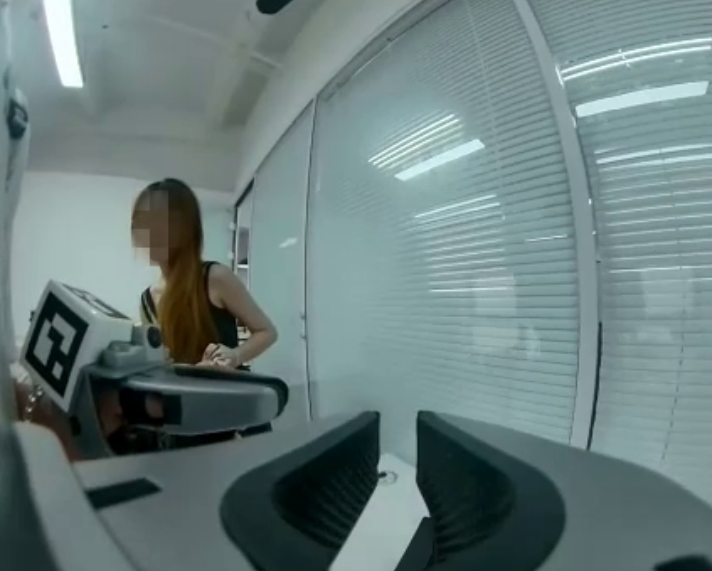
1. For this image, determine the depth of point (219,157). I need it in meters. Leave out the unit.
2.868
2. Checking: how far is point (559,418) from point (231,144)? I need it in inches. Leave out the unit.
150.6
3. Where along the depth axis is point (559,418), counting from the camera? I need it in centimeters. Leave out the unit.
37.1
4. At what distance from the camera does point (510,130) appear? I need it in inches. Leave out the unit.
18.2
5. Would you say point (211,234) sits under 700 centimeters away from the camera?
yes
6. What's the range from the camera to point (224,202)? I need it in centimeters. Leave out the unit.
287.0
